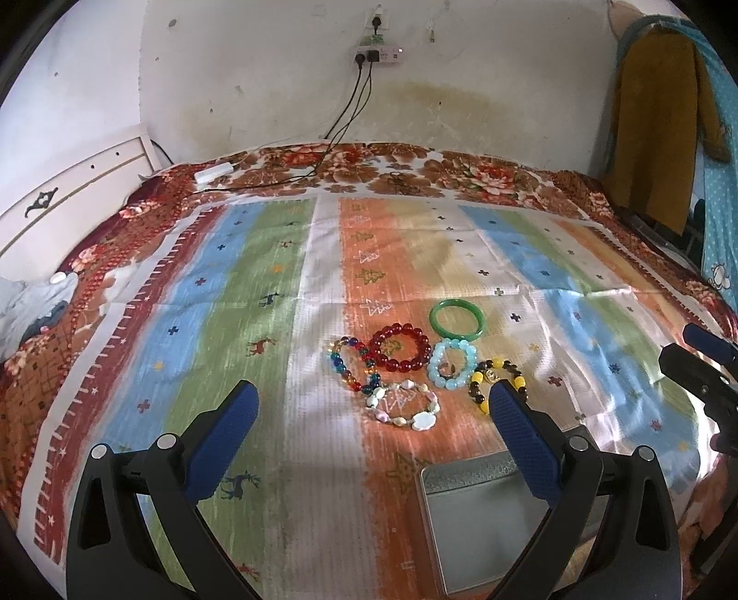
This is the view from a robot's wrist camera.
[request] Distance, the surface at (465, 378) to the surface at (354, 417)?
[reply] ~124 millimeters.
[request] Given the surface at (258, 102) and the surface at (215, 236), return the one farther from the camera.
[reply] The surface at (258, 102).
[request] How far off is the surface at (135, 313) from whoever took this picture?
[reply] ~314 millimeters.
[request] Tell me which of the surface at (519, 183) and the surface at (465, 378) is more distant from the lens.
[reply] The surface at (519, 183).
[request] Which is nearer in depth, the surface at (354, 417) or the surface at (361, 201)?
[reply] The surface at (354, 417).
